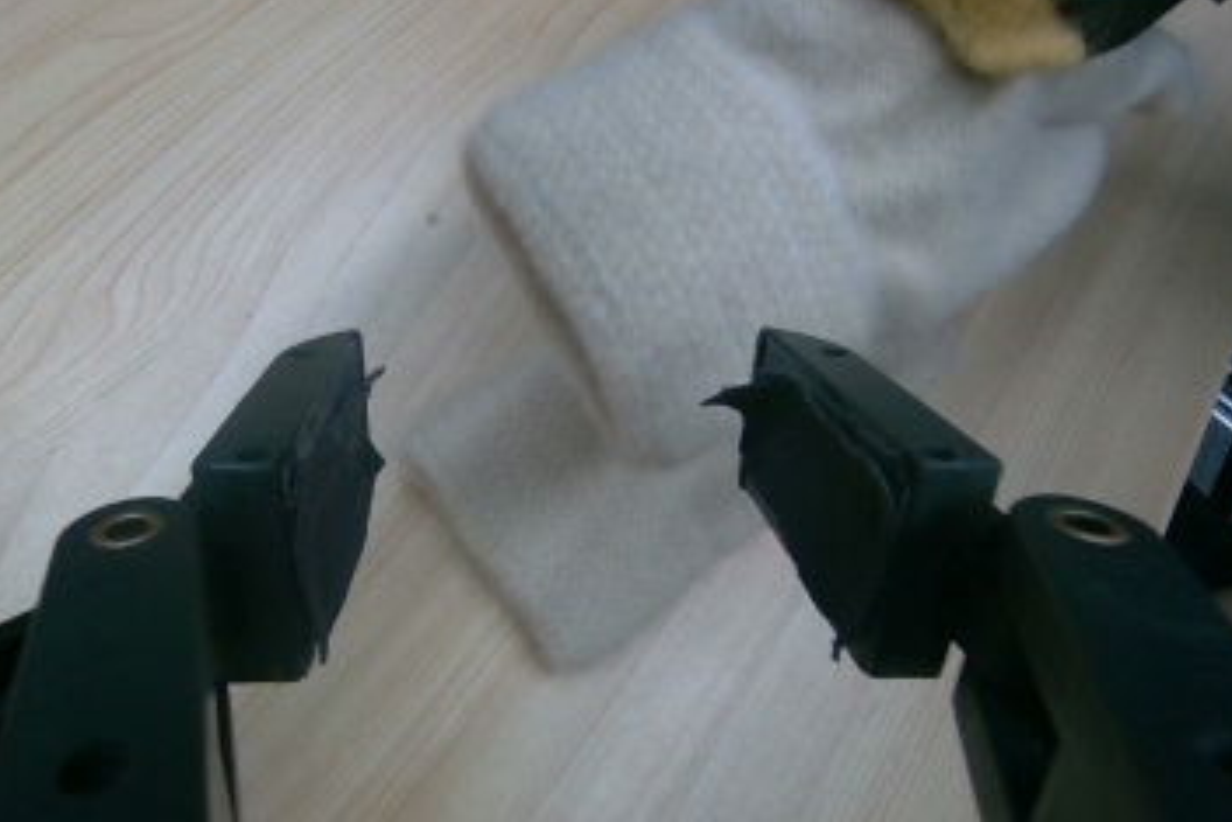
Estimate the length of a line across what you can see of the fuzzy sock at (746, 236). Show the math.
True size ≈ 6.9 cm
Edges: (579, 66), (856, 348)
Size in pixels = √((856 − 579)² + (348 − 66)²) = 395 px
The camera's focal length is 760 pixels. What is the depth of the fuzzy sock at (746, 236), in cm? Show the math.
Depth = focal length × true size ÷ size in pixels = 760 × 6.9 ÷ 395 = 13.3 cm
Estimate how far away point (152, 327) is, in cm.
20.8
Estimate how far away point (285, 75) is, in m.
0.24
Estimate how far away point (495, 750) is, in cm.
18.2
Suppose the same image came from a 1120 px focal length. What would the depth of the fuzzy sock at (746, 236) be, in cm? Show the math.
Depth = focal length × true size ÷ size in pixels = 1120 × 6.9 ÷ 395 = 19.6 cm
